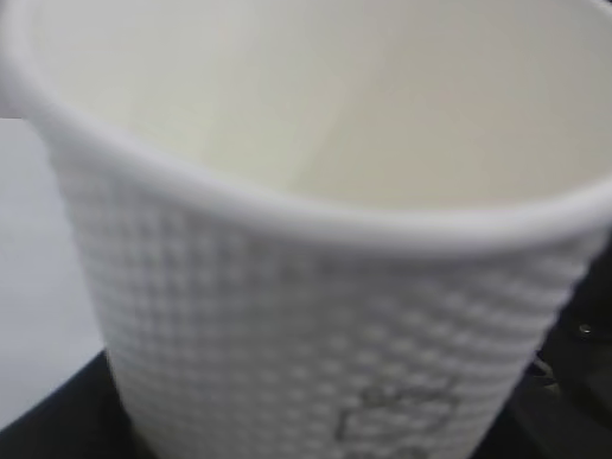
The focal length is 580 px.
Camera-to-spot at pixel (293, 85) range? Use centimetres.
11.9

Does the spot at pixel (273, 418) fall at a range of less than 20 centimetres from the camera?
Yes

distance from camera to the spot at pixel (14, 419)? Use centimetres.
30.2

